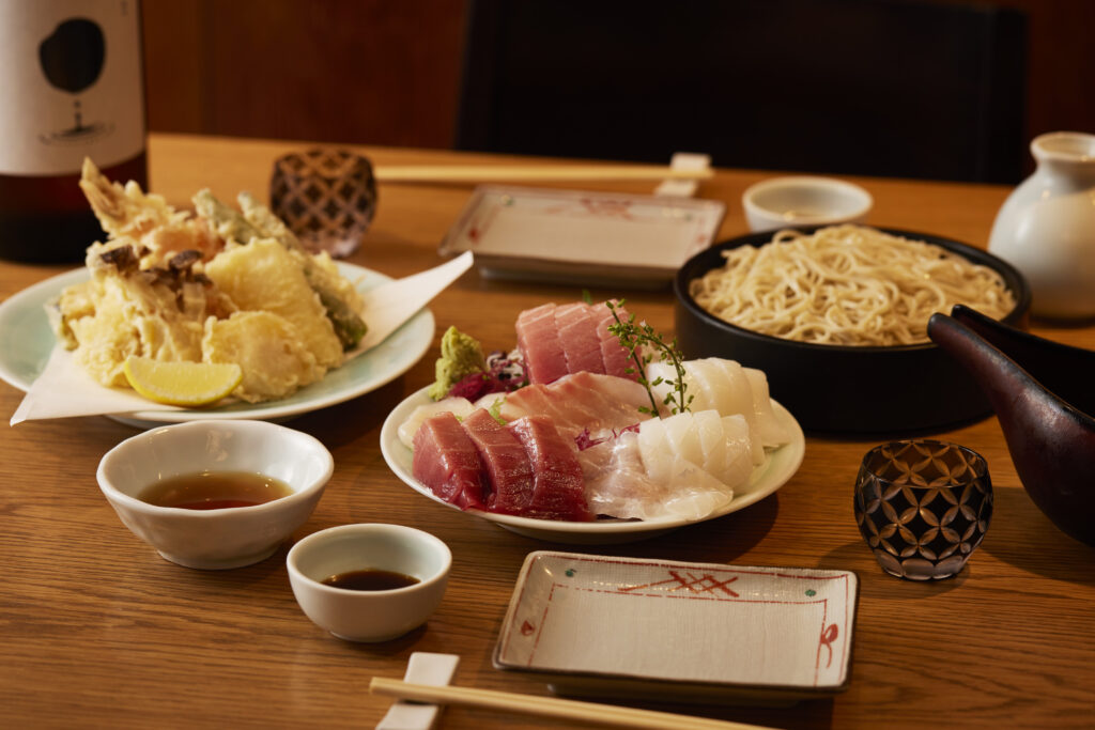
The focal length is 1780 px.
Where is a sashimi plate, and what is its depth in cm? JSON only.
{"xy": [603, 529], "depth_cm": 82.5}
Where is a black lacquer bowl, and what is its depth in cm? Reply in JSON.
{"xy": [848, 369], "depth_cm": 95.0}
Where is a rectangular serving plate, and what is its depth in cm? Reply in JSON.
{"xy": [678, 630], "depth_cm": 79.0}
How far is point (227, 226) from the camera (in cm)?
106.9
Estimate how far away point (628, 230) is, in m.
1.275
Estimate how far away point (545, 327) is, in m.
0.939
